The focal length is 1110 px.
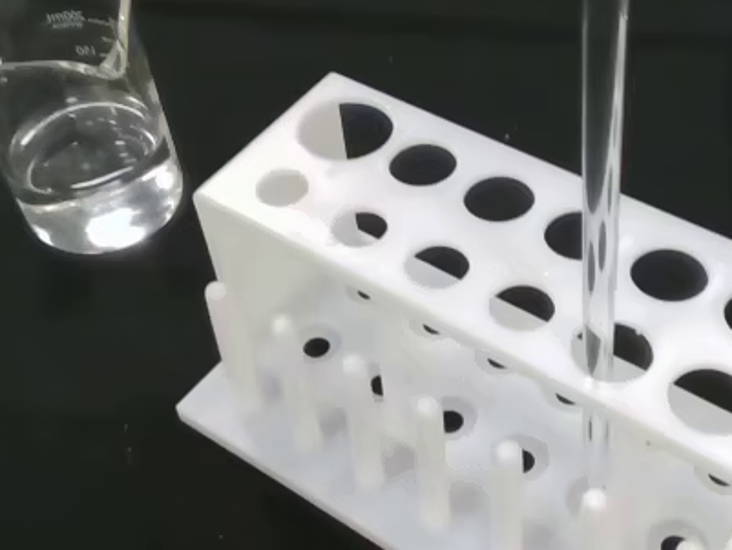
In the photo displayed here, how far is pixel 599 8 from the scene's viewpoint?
18.8 centimetres

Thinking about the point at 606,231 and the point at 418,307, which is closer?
the point at 606,231

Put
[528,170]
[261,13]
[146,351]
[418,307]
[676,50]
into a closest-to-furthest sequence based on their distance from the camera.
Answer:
1. [418,307]
2. [528,170]
3. [146,351]
4. [676,50]
5. [261,13]

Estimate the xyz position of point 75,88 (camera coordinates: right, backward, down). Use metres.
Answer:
(-0.102, -0.400, -0.066)

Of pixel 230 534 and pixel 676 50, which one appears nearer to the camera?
pixel 230 534

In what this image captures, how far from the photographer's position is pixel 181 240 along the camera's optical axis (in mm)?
460

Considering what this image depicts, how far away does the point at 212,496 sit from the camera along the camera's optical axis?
1.252ft

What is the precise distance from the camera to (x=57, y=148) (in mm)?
420

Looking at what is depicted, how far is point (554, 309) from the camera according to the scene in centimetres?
31.3

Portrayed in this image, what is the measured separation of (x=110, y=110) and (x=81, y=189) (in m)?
0.037

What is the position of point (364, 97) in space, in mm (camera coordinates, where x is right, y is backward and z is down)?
(-1, -374, -60)

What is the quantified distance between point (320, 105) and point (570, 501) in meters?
0.154

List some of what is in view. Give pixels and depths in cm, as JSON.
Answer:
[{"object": "rod", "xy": [605, 123], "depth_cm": 21.1}, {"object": "rack", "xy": [449, 322], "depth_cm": 30.7}]

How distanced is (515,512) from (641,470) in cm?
4.0

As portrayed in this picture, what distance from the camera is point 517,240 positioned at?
0.324 metres

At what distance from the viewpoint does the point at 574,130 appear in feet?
1.578

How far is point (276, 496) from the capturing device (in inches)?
14.92

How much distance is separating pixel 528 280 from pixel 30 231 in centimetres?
24.4
